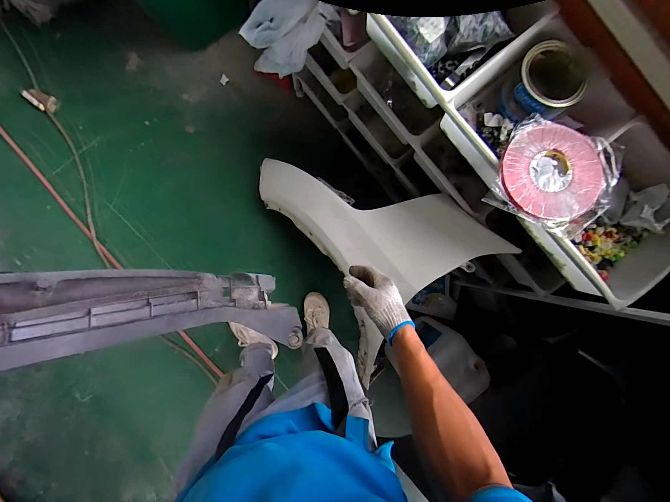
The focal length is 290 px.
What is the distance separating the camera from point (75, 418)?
123.1cm

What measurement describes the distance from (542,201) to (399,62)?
39.8cm

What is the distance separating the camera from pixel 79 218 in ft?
3.999

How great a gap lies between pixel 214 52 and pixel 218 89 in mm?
148

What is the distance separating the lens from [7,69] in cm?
120.7

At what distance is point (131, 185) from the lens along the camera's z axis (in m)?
1.243

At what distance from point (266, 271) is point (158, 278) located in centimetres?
93.5

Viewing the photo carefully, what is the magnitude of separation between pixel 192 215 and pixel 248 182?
0.287 metres

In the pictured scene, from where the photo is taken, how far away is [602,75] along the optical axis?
557mm

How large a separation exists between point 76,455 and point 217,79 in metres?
1.700

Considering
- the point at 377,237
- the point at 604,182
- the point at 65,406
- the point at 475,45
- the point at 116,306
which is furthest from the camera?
the point at 65,406

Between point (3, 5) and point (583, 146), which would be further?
point (3, 5)

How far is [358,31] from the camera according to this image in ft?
2.442

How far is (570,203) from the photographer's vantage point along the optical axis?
1.756ft

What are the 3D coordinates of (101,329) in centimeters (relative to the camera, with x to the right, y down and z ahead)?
(-26.0, 8.8, 32.6)

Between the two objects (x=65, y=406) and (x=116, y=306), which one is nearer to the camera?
(x=116, y=306)

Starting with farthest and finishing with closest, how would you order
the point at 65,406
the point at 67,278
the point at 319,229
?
the point at 65,406 > the point at 319,229 > the point at 67,278

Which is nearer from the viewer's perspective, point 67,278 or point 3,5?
point 67,278

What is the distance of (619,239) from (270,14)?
99.3cm

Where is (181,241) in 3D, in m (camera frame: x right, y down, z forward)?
(-0.683, -0.042, 1.296)

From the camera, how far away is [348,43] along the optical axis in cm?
75.9

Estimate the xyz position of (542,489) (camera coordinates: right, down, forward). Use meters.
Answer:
(0.406, 0.470, 0.577)

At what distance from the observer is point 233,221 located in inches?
52.71
